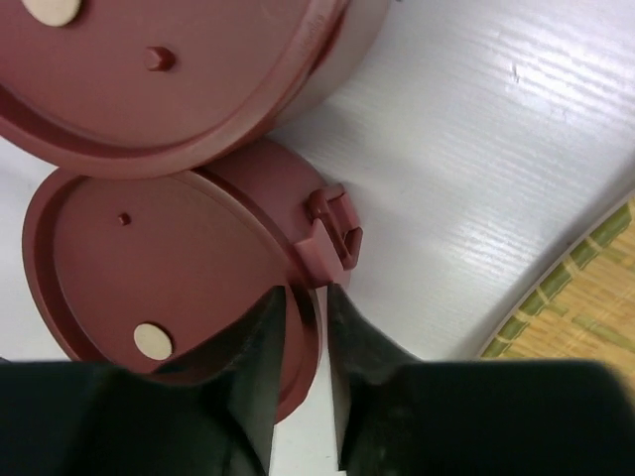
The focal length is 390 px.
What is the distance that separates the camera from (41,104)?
0.12 m

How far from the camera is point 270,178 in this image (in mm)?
156

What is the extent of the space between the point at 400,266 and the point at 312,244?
0.265 ft

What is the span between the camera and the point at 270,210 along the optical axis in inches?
5.73

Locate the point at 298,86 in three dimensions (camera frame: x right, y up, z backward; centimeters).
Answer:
(-0.5, 3.7, -9.4)

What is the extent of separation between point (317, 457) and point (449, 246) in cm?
19.9

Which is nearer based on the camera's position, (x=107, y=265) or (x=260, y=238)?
(x=260, y=238)

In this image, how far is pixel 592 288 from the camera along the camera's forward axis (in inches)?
6.99

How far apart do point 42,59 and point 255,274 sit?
0.319 ft

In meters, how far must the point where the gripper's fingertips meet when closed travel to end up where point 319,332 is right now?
0.02

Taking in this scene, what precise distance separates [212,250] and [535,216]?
0.14 meters

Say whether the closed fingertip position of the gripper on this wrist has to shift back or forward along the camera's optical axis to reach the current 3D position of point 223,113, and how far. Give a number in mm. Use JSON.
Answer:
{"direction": "back", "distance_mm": 44}

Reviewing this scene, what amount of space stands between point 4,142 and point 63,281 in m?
0.13

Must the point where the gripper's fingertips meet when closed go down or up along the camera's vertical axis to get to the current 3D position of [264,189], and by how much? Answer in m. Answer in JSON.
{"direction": "up", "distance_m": 0.039}

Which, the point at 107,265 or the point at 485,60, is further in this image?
the point at 107,265

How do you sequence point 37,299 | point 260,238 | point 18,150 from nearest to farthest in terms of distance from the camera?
point 260,238 → point 37,299 → point 18,150

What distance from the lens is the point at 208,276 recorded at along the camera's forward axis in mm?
166

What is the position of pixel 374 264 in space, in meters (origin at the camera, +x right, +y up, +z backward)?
(0.030, -0.013, -0.212)

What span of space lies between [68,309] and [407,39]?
8.30 inches

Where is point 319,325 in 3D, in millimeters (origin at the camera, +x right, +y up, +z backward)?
(0, -34, -159)

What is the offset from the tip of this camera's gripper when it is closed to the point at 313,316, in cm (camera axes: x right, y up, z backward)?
(0.3, -1.0, -0.3)

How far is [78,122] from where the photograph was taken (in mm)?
121

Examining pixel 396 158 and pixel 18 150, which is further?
pixel 18 150

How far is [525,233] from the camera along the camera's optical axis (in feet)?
0.60

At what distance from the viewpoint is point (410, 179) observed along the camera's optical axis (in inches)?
7.38

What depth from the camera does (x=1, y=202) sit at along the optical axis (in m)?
0.28

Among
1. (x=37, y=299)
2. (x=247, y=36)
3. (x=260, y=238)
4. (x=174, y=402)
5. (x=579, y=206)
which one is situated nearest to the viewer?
(x=174, y=402)
